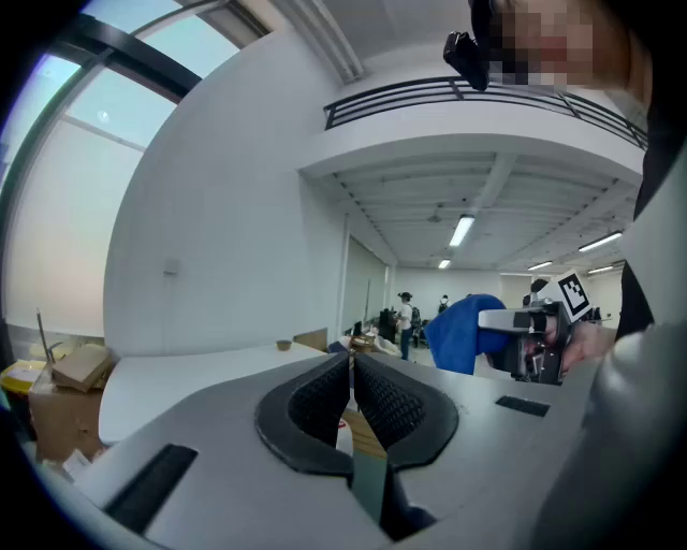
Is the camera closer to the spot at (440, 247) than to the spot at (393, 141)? No.
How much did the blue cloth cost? I can't tell the blue cloth's price from the photo.
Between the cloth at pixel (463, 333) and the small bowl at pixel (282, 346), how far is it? Approximately 3.7 feet.
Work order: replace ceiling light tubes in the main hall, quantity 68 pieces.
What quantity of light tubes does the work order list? 68 pieces
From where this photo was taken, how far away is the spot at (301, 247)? Approximately 5.2 feet.
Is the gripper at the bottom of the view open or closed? Closed, or nearly so
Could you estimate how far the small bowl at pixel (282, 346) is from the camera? Approximately 3.4 feet.
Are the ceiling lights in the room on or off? The ceiling lights are on.
